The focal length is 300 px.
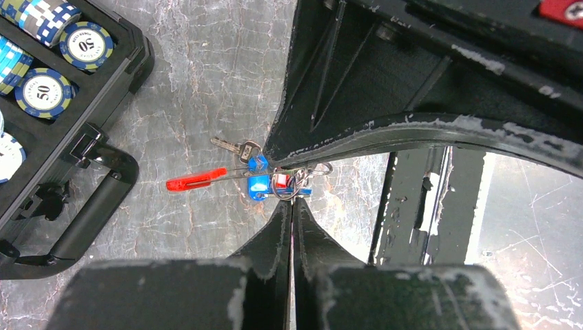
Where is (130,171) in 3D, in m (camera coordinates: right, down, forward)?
(-0.155, 0.006, 0.287)

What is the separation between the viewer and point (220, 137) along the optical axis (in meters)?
0.316

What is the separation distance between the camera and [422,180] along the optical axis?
0.347 meters

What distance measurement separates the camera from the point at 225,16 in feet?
1.032

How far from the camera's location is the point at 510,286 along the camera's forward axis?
363 mm

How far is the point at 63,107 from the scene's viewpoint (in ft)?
0.795

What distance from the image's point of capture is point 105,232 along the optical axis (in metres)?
0.302

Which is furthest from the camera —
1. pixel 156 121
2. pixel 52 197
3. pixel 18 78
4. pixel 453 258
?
pixel 453 258

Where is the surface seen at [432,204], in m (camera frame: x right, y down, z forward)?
(0.167, 0.046, 0.348)

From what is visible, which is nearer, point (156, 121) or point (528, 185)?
point (156, 121)

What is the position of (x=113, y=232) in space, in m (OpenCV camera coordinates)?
(-0.181, 0.068, 0.303)

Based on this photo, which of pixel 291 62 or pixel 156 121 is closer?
pixel 291 62

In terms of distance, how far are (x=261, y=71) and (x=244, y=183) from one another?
0.400 feet

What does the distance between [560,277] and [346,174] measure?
12.38 inches

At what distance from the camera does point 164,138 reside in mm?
308

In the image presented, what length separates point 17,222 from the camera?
0.249 metres

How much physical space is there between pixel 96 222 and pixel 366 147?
28.3cm

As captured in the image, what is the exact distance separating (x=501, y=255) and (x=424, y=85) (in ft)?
1.269

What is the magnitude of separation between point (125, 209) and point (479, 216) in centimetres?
40.2

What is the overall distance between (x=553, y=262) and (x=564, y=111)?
0.450 m

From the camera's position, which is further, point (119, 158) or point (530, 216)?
point (530, 216)

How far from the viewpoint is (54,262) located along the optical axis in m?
0.273

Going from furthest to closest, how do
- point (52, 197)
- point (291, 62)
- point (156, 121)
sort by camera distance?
point (156, 121) > point (52, 197) > point (291, 62)
